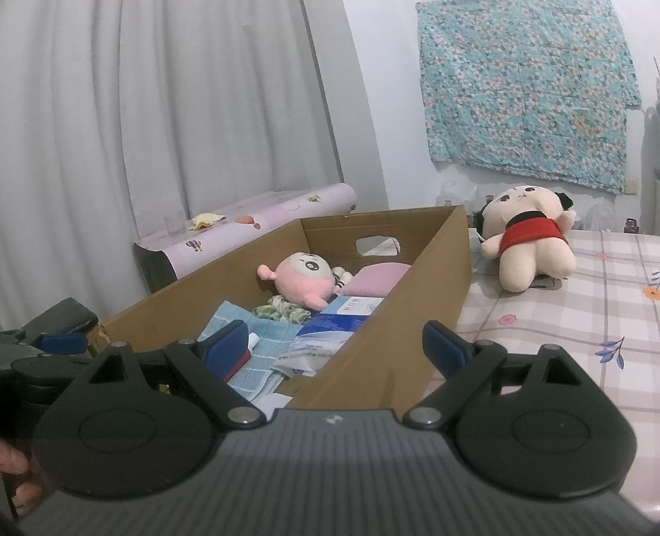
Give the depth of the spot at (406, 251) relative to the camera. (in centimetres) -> Around 43.0 cm.
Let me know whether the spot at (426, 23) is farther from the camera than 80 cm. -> Yes.
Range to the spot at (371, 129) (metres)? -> Around 1.378 m.
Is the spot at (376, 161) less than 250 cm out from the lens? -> Yes.
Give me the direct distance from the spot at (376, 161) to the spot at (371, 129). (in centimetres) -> Around 16.6 cm.
